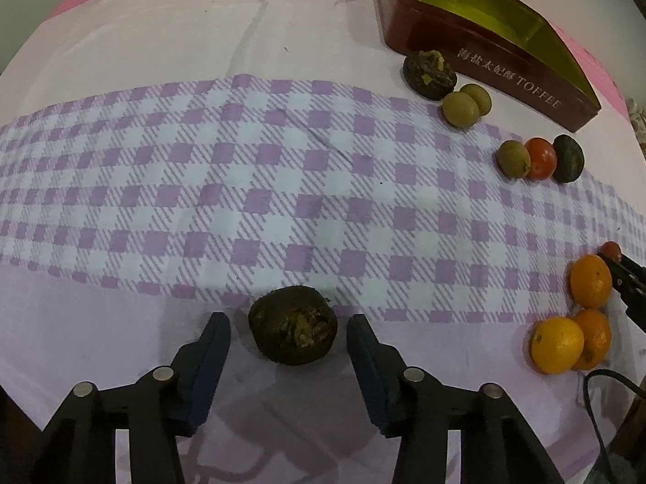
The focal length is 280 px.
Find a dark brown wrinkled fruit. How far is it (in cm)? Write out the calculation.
Position in the image: (292, 323)
Endpoints: (255, 340), (332, 311)
Size in the image = √((332 − 255)² + (340 − 311)²) = 82 px
Actual size ≈ 3.4 cm
Depth = focal length × actual size / size in the image = 280 × 3.4 / 82 = 11.6 cm
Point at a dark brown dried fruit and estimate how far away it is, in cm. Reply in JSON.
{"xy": [427, 73], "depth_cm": 13.9}
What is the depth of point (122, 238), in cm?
13.4
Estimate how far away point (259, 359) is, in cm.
12.1
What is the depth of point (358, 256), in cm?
13.0
